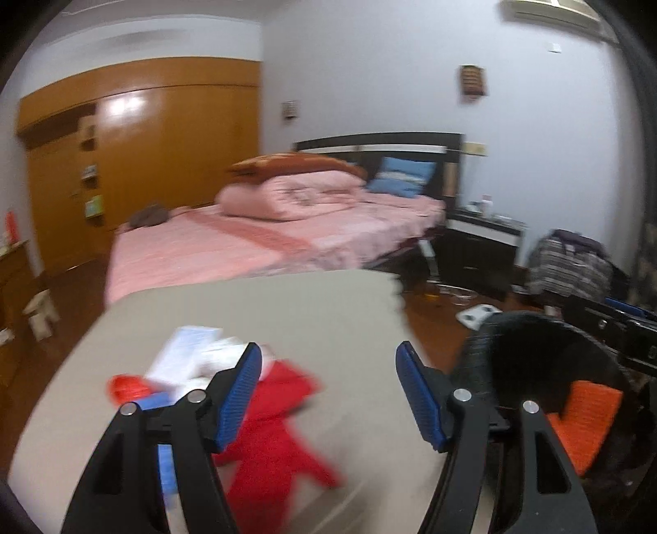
The actual distance between the point at (412, 482) and the point at (449, 191) is close to 185.3 cm.
The actual distance between the point at (193, 378) and the point at (533, 240) is close to 192.6 cm.
The actual distance between the point at (500, 301) and the point at (152, 323) is close to 165.9 cm.
The estimated depth of the point at (500, 301) from the camera is 129.3 cm.
The point at (412, 482) sits 14.7 cm from the camera.
The point at (367, 404) and the point at (533, 240) differ in depth, and the closer of them is the point at (367, 404).
In this image, the depth of the point at (449, 191) is roughly 160.4 cm.
Seen from the camera, the point at (152, 323) lies at a depth of 34.3 cm.
